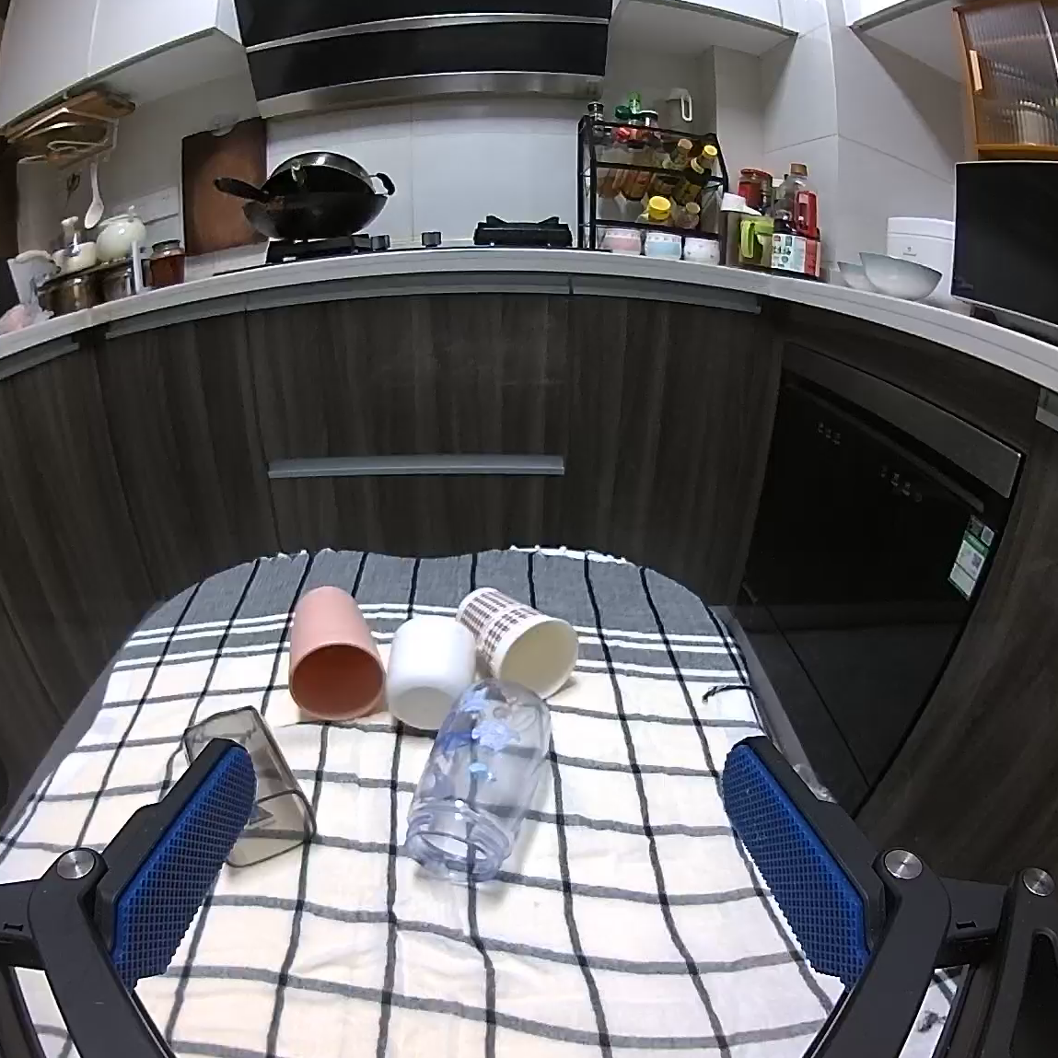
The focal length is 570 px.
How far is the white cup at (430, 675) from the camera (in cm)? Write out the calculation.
True size ≈ 8.6 cm
Opposite edges: (428, 730), (434, 616)
Apparent size = √((434 − 428)² + (730 − 616)²) = 114 px
Distance from the camera = focal length × true size / apparent size = 570 × 8.6 / 114 = 43.0 cm
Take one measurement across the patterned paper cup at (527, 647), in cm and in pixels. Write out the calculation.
True size ≈ 10.8 cm
Opposite edges: (457, 615), (573, 669)
Apparent size = √((573 − 457)² + (669 − 615)²) = 128 px
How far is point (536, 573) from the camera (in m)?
0.62
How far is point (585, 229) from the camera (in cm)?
124.7
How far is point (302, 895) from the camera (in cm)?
29.7
